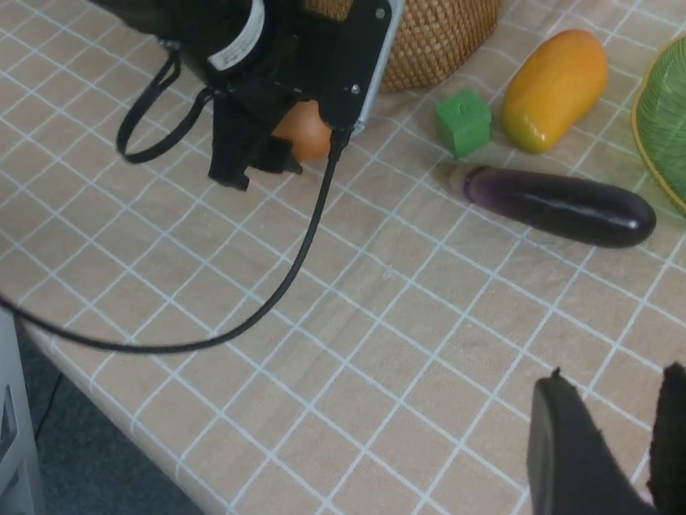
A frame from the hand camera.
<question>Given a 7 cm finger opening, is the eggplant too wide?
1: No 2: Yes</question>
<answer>1</answer>
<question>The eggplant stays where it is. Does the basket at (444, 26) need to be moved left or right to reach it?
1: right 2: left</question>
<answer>1</answer>
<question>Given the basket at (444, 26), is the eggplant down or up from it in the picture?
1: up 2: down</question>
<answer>2</answer>
